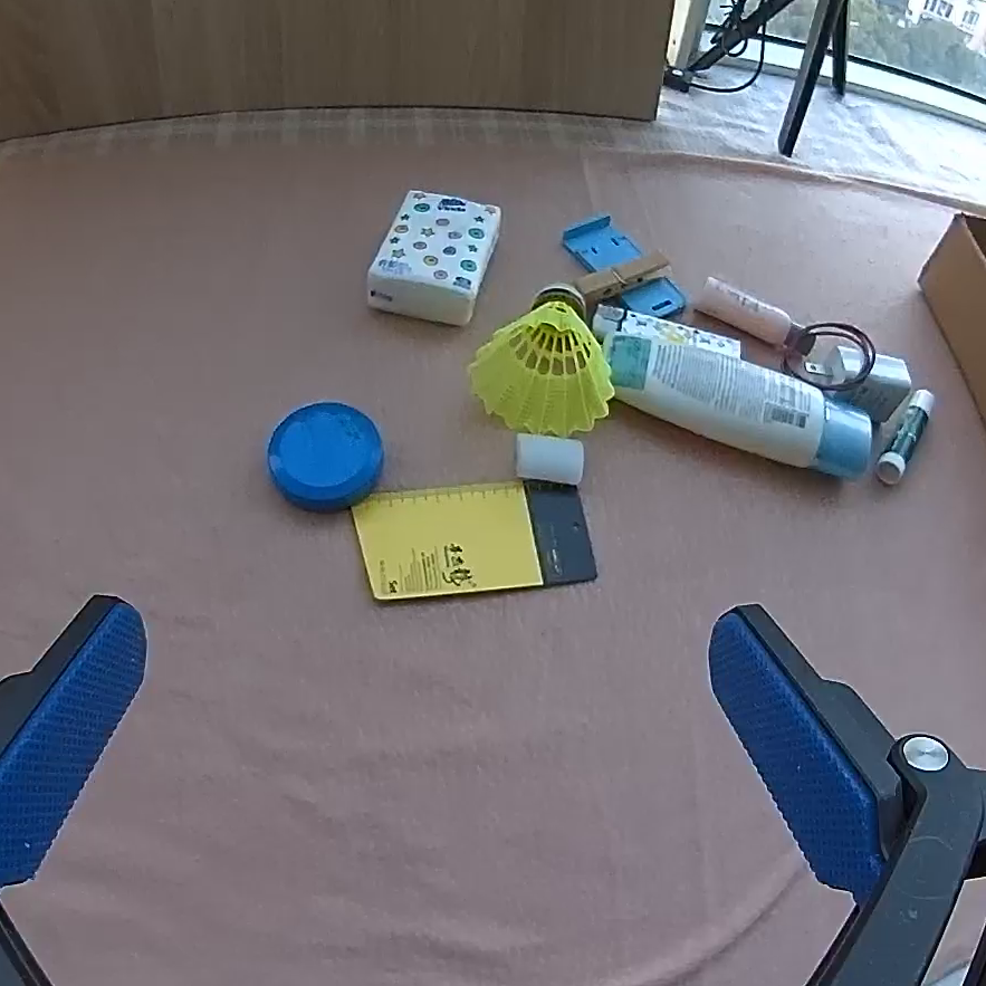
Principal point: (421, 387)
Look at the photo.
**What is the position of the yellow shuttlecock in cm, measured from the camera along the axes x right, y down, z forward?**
[4.7, -1.3, 29.4]

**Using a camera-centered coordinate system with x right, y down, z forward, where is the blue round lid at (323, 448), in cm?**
[-4.6, 2.0, 29.0]

